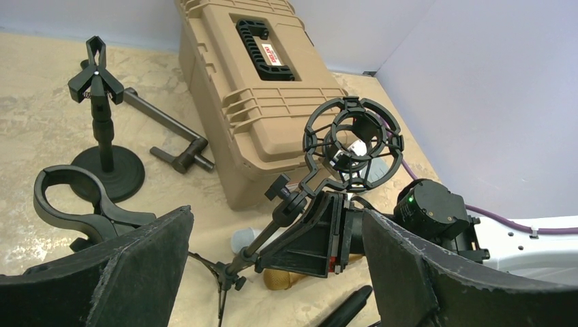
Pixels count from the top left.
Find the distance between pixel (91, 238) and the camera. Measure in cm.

24.9 cm

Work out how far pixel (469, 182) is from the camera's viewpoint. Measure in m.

0.843 m

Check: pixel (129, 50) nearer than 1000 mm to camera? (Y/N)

Y

